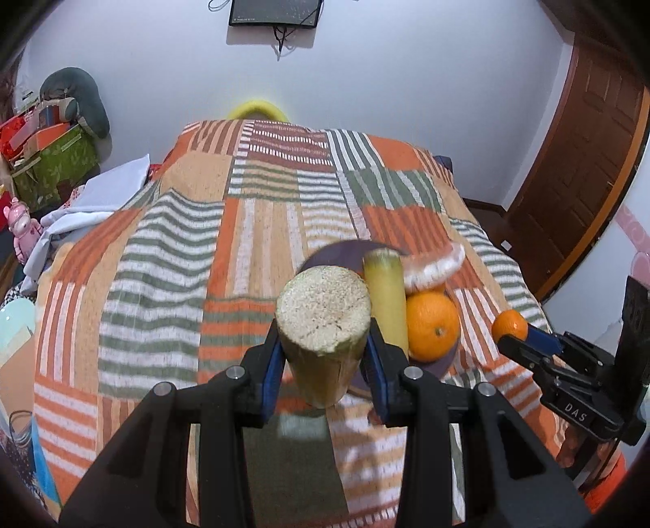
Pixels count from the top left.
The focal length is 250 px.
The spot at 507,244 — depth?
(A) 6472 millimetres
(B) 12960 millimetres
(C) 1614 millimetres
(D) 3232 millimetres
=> C
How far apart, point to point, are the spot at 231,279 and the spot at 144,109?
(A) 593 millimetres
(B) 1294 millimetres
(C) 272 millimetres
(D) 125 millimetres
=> B
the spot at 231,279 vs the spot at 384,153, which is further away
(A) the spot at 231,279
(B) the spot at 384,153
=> B
